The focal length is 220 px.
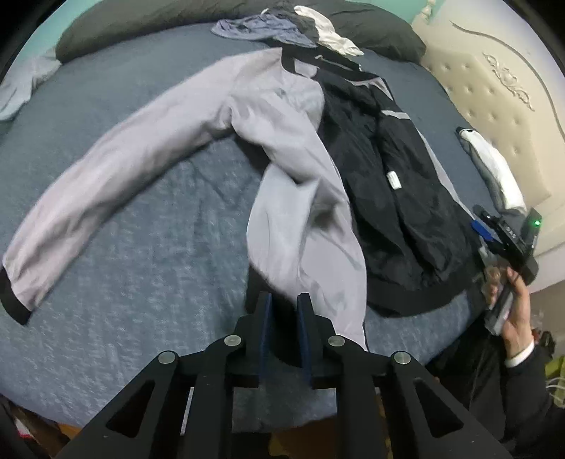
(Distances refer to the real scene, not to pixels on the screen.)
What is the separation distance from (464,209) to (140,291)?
23.00 inches

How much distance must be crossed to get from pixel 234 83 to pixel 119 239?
1.090ft

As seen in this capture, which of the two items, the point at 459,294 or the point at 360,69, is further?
the point at 360,69

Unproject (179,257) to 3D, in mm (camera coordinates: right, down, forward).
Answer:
(-119, 18, 233)

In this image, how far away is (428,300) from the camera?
0.26 meters

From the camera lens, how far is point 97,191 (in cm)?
19.1

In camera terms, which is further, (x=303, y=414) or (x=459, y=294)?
(x=459, y=294)

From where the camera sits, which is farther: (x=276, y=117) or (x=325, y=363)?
(x=276, y=117)

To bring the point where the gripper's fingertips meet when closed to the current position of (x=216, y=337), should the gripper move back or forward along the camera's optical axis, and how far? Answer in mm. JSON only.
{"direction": "forward", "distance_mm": 80}

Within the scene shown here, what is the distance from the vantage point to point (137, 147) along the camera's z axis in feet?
0.74

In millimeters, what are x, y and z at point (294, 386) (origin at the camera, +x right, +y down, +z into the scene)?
(13, 161, 205)

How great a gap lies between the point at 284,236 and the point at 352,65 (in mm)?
750

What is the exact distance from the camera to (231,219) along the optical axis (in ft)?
0.89

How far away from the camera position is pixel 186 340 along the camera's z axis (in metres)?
0.20

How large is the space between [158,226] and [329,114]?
12.94 inches

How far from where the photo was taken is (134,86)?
0.32 metres

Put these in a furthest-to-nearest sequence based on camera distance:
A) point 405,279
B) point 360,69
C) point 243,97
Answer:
point 360,69 > point 243,97 > point 405,279

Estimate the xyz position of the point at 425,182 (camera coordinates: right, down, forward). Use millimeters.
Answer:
(277, -116, 351)

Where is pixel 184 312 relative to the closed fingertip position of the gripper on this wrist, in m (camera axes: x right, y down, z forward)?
(-0.107, 0.041, 0.080)

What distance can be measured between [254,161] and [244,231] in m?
0.12

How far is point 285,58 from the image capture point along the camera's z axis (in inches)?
15.78

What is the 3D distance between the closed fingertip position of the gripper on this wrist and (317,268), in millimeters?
38

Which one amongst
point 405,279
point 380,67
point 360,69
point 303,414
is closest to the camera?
point 303,414

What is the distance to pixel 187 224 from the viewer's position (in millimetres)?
251

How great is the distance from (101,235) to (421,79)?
4.315 ft

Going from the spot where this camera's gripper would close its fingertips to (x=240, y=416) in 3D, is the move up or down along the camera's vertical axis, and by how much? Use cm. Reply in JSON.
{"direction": "down", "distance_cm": 15.3}

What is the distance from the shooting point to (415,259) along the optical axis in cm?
28.3
